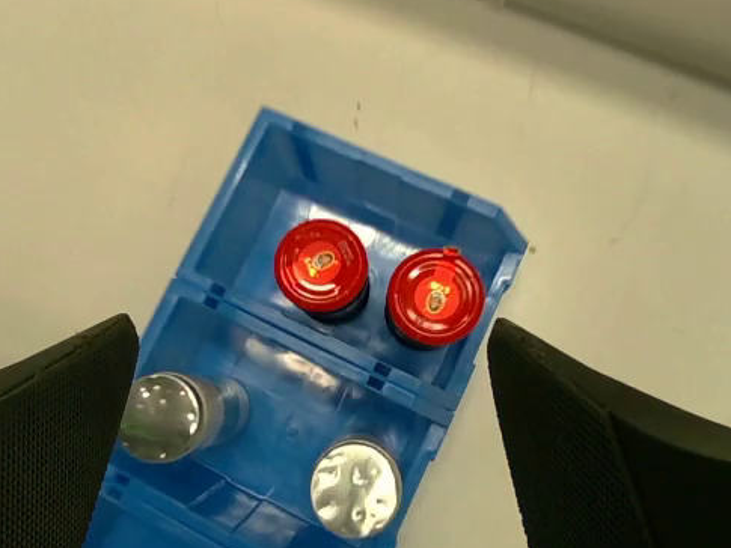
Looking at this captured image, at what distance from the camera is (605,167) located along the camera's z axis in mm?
566

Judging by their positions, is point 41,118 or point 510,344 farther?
point 41,118

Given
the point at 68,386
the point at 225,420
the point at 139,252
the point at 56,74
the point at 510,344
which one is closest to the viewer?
the point at 68,386

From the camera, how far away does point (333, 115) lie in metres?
0.58

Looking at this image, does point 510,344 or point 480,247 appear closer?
point 510,344

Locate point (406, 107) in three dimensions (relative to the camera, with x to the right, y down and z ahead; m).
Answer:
(0.040, -0.164, 0.581)

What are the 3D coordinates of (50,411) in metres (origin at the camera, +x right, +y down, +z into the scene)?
(-0.057, 0.025, 0.104)

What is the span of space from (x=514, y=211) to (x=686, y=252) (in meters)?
0.16

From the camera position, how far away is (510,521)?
0.51 m

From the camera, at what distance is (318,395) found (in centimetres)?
53.2

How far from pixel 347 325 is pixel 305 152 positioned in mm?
160

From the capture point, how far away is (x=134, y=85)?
593 millimetres

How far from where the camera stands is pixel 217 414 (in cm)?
42.3

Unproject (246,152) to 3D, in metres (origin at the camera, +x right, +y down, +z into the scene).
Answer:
(-0.094, -0.095, 0.457)

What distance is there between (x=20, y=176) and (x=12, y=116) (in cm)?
6.9

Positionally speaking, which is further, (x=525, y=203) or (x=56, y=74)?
(x=56, y=74)

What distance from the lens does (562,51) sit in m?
0.59

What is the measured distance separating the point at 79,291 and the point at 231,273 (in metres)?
0.16

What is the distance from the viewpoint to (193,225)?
22.21 inches

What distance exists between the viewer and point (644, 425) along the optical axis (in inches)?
3.29

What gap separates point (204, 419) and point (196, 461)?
15.4 centimetres

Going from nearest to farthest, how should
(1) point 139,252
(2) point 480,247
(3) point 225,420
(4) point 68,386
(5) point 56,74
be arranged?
(4) point 68,386
(3) point 225,420
(2) point 480,247
(1) point 139,252
(5) point 56,74

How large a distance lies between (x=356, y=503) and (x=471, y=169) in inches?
13.02
